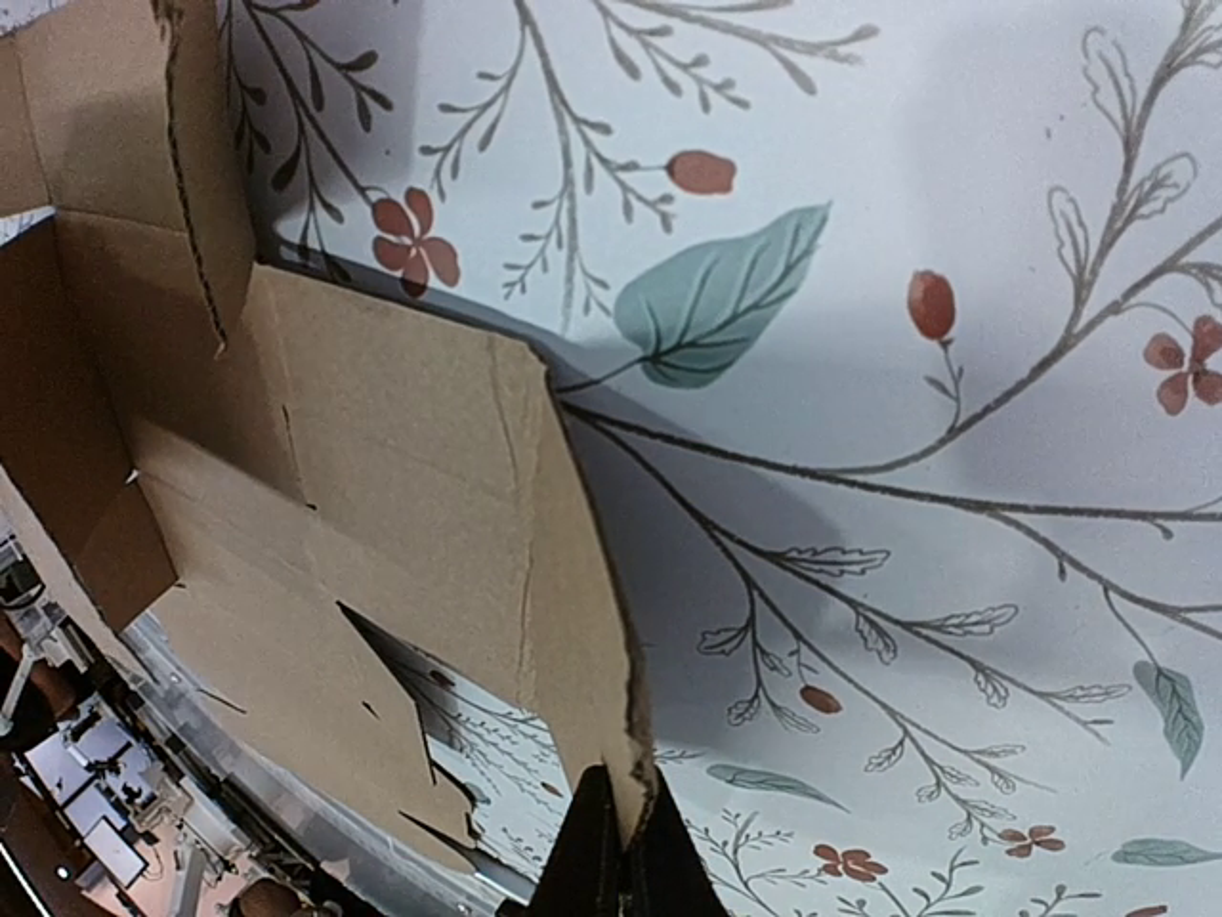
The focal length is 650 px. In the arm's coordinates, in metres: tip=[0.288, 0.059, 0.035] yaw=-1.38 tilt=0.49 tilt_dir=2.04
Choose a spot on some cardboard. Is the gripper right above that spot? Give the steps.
Cardboard: pixel (367, 457)
Where the gripper would land: (693, 663)
Error right in the picture ~ -0.071 m
Error up in the picture ~ 0.027 m
Picture right, in the arm's axes = (cos(yaw), sin(yaw)) = (cos(-1.38), sin(-1.38)) = (0.190, -0.982)
Picture up, in the arm's axes = (-sin(yaw), cos(yaw)) = (0.982, 0.190)
Move = error right * picture right + error up * picture up = -0.071 * (0.190, -0.982) + 0.027 * (0.982, 0.190) = (0.013, 0.075) m
Target = tip + move = (0.288, 0.059) + (0.013, 0.075) = (0.301, 0.134) m
Length of the move = sqrt(0.013**2 + 0.075**2) = 0.076 m
Lined up (within 0.02 m)? 0.076 >= 0.02, so no
